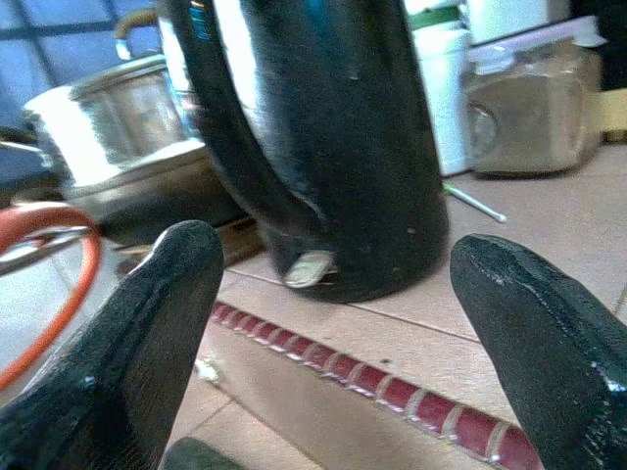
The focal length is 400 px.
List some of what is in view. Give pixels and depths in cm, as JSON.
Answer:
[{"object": "black kettle", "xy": [323, 147], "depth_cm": 24.9}]

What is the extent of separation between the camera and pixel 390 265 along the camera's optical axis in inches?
10.99

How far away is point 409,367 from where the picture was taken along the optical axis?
215mm

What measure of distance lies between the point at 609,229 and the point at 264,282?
0.279 m

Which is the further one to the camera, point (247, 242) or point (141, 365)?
point (247, 242)

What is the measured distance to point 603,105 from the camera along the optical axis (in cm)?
42.3

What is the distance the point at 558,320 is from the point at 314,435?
26.5 cm

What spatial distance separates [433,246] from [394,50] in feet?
0.459

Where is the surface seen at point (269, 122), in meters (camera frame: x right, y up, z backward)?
(-0.030, 0.070, -0.251)

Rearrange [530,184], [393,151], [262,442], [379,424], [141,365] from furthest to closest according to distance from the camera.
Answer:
[530,184] > [262,442] > [393,151] > [379,424] > [141,365]

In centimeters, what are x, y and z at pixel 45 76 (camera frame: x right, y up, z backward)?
(-43.3, 24.9, -62.1)

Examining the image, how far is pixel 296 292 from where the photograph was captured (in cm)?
32.7

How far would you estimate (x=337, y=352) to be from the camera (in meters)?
0.243

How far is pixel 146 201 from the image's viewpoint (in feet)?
1.158

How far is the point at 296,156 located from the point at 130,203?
189 millimetres

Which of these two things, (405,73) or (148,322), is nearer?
(148,322)

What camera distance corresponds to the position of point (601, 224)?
0.297m

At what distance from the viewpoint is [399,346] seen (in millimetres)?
234
